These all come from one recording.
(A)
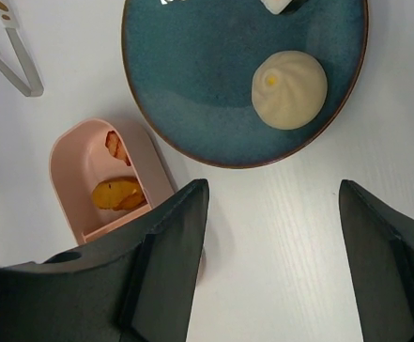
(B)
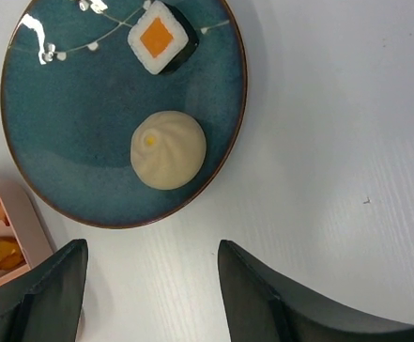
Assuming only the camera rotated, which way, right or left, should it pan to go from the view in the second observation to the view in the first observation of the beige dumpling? left
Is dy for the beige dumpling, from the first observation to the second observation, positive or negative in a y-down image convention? positive
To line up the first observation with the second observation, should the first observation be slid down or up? down
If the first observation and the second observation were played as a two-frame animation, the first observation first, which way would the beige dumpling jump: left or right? left
